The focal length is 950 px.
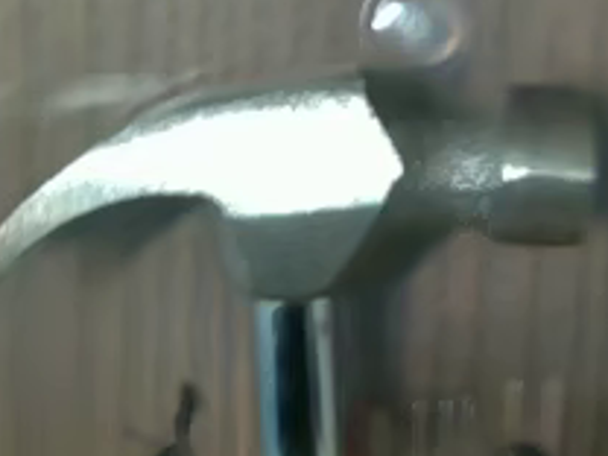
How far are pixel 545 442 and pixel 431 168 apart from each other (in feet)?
0.13

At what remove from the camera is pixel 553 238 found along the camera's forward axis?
0.11 metres

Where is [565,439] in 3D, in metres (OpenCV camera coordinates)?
(0.033, 0.026, 0.119)

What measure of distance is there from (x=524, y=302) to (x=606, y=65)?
3.0cm

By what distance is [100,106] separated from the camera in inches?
4.40

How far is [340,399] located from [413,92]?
0.04 m

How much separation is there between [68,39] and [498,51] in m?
0.05

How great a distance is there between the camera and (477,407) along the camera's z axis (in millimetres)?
118

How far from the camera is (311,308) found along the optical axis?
11.0 centimetres

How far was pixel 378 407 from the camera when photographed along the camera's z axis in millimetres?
117

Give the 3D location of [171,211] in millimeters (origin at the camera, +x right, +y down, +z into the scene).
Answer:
(-16, -2, 115)

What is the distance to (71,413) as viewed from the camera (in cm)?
12.4

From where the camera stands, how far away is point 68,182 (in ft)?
0.37

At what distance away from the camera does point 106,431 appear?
0.12m

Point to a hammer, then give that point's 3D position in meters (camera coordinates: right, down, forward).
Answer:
(293,194), at (-0.001, -0.004, 0.101)
